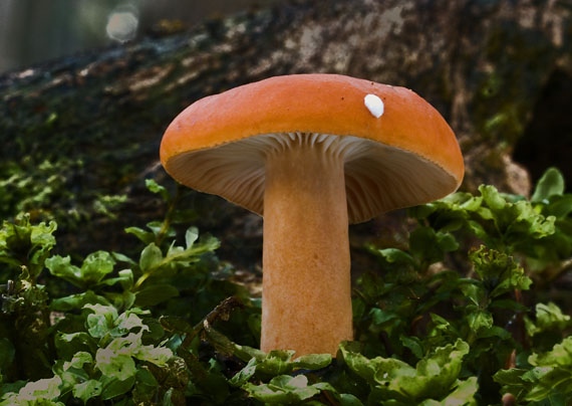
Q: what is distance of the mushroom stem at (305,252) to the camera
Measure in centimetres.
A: ~18.4 cm.
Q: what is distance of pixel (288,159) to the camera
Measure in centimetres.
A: ~18.9 cm.
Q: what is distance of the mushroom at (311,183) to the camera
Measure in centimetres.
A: ~18.8 cm.
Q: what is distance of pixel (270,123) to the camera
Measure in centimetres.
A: ~16.3 cm.
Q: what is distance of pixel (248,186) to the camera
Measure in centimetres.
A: ~22.6 cm.
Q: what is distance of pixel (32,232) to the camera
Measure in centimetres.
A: ~17.2 cm.
